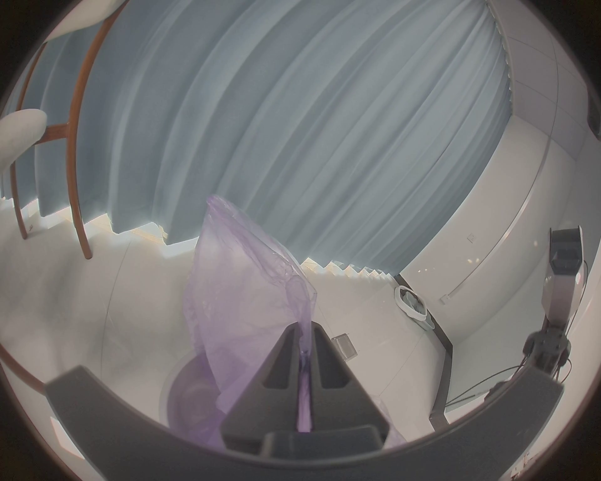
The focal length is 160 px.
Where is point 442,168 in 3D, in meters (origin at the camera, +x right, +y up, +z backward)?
(0.870, 0.447, -0.744)

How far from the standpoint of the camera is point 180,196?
39.8 cm

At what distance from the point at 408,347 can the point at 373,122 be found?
128.1cm

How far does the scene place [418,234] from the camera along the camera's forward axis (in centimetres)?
118.7

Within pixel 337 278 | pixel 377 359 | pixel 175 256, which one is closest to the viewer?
pixel 175 256

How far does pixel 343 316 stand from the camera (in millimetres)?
823

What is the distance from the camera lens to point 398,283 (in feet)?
5.356

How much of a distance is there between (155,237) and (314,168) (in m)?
0.635

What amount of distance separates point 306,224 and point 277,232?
0.138 m

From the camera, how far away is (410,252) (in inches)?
53.69

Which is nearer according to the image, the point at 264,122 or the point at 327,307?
the point at 264,122

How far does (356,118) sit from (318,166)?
0.214 meters

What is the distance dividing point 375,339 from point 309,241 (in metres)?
0.676

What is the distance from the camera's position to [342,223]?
799mm

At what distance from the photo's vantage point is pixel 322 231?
2.396ft

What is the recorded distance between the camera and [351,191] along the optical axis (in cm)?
65.0

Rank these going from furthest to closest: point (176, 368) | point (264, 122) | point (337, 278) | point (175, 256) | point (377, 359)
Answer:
point (337, 278), point (377, 359), point (175, 256), point (264, 122), point (176, 368)

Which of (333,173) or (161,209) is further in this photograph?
(333,173)

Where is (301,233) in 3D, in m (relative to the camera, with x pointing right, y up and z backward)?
(0.007, 0.037, -0.738)

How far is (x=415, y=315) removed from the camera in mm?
1103

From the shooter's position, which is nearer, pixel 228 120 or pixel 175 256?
pixel 228 120

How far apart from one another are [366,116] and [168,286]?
84.9 cm

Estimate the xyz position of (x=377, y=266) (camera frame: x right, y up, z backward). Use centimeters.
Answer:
(63.8, -20.8, -126.9)
